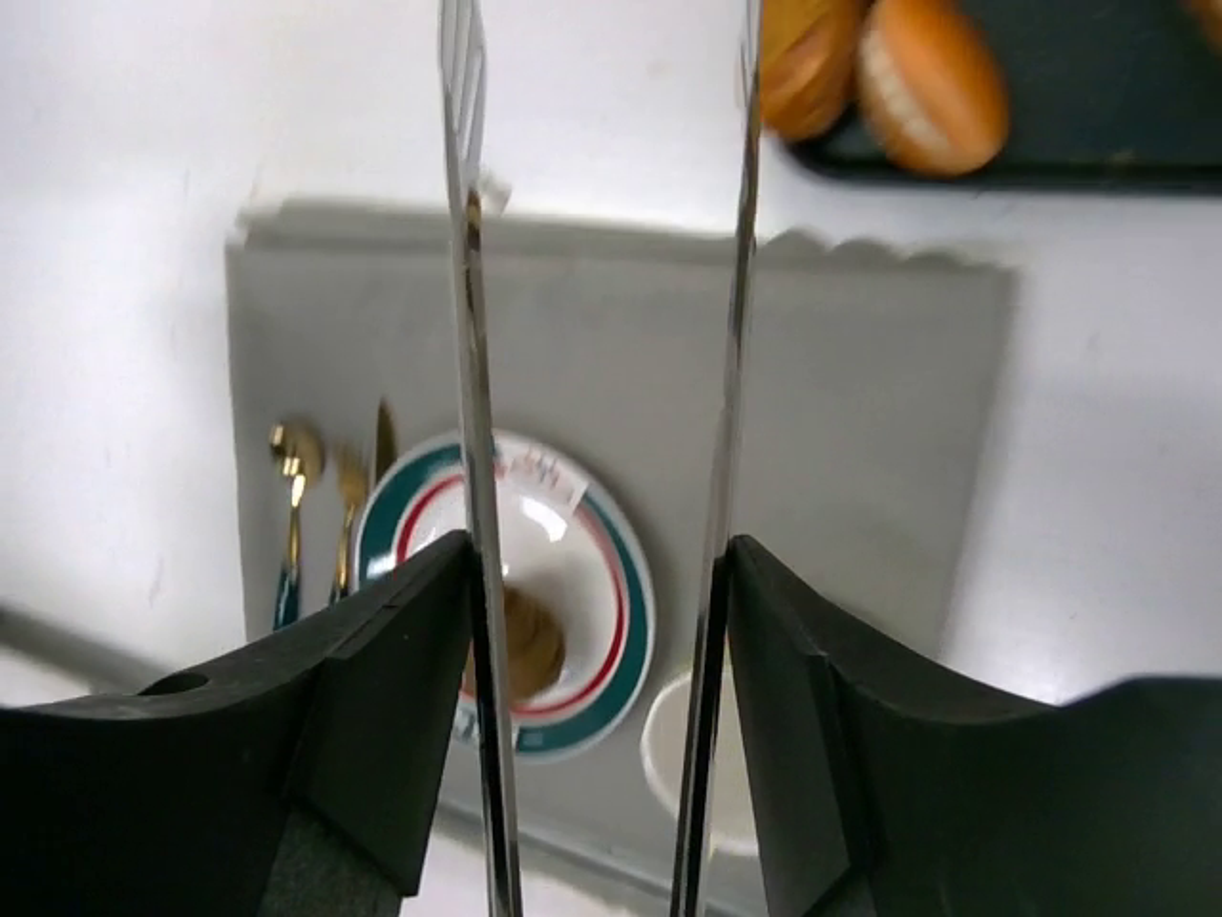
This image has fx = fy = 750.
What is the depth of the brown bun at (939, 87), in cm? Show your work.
True span ≈ 5.8 cm
Endpoints: (860, 87), (1005, 87)
Span in the image = 1005 − 860 = 145 px
Depth = focal length × true span ÷ span in the image = 750 × 5.8 ÷ 145 = 30.0 cm
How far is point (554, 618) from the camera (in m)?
0.45
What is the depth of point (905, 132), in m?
0.31
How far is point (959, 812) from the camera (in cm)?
5.0
